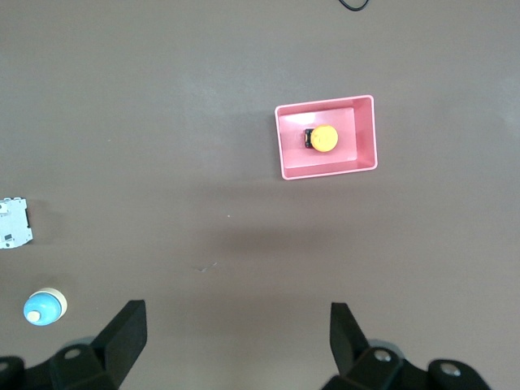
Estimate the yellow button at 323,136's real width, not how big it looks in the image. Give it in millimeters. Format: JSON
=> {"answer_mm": 38}
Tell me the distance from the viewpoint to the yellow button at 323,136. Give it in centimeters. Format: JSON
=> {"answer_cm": 45.2}
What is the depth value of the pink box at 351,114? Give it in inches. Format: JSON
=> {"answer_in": 20.5}
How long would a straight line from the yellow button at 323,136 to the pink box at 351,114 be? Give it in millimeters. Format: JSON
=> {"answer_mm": 104}
